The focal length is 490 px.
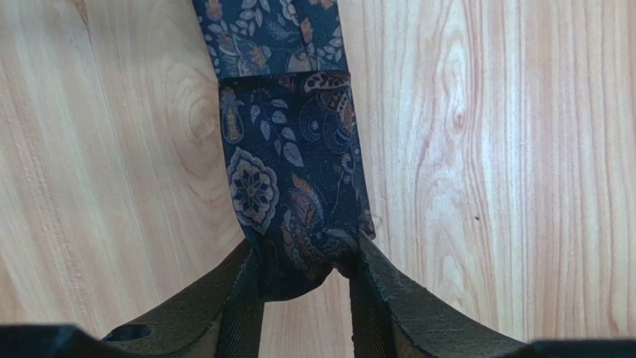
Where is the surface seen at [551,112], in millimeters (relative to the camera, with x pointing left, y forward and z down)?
(-84, 176, -24)

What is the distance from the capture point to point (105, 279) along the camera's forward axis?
0.196 metres

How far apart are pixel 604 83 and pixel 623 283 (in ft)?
0.265

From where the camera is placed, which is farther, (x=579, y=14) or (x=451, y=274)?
(x=451, y=274)

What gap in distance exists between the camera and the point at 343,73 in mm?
156

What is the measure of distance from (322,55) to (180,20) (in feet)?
0.170

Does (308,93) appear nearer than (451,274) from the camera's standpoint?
Yes

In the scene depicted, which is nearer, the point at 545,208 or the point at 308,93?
the point at 308,93

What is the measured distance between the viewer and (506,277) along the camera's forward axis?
19.4 cm

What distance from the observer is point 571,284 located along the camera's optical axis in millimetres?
195

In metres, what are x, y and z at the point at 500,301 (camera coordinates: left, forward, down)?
(-0.074, 0.197, 0.049)

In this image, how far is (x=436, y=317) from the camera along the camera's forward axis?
85 millimetres

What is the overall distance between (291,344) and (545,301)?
0.344 feet

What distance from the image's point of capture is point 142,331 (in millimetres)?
74

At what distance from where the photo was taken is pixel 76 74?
6.82 inches

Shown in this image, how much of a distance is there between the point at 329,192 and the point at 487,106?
73 mm

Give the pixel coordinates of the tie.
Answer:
(292, 142)

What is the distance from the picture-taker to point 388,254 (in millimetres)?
192
